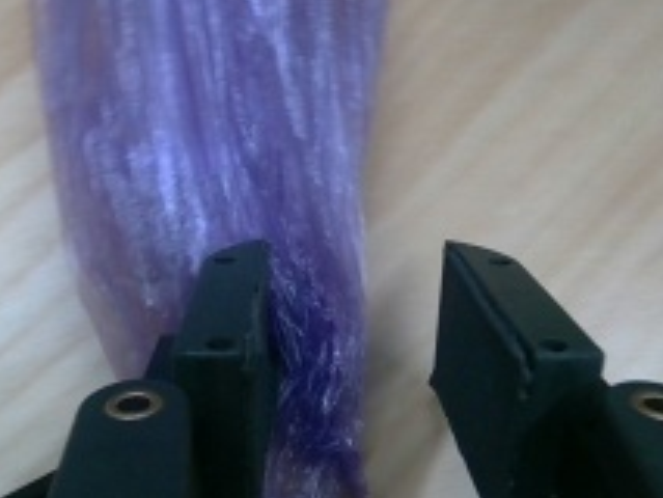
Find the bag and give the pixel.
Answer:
(219, 119)

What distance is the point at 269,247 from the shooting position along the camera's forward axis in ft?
0.320

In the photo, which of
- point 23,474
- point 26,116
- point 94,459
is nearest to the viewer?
point 94,459

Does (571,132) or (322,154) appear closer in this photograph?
(322,154)

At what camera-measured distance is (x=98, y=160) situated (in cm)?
10.7

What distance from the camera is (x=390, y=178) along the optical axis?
0.130 m

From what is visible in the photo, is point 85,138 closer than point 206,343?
No

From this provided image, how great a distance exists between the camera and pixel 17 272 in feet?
0.366

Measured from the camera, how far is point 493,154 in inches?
5.35

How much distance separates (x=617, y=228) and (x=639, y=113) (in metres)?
0.030

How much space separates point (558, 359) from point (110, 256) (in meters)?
0.065

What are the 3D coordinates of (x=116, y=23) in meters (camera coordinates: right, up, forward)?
(-0.038, 0.040, 0.119)

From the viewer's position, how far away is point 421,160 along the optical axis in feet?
0.437

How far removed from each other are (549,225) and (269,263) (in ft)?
0.202

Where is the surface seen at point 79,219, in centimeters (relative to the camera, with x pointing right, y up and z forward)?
(-4.0, 0.5, 10.6)

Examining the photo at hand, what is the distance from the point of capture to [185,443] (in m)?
0.062

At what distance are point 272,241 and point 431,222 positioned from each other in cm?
3.6

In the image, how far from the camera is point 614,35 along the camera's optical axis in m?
0.156
